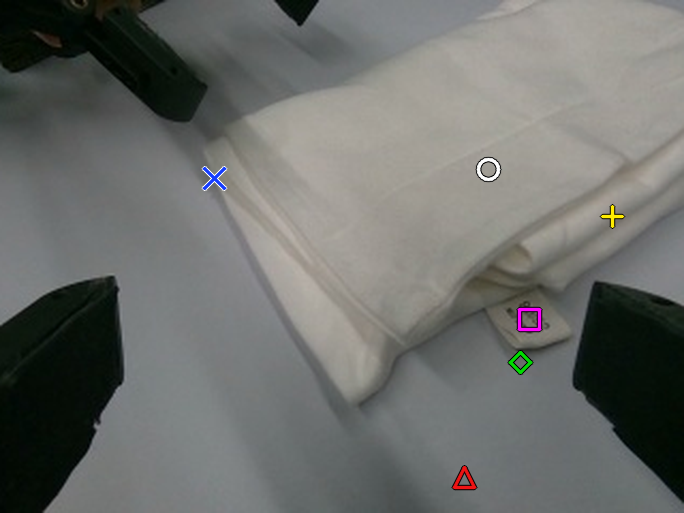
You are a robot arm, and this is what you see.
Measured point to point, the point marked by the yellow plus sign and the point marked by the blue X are 15.9 centimeters apart.
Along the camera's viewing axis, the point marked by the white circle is 17.8 centimeters out.
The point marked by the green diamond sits 16.4 centimeters from the camera.
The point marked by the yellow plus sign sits 16.2 centimeters from the camera.
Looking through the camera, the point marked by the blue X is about 21.3 centimeters away.
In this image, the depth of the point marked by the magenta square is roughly 16.9 centimeters.
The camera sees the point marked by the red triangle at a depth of 14.6 centimeters.
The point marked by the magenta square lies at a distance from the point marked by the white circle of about 5.6 centimeters.
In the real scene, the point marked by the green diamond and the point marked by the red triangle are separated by 4.3 centimeters, point to point.
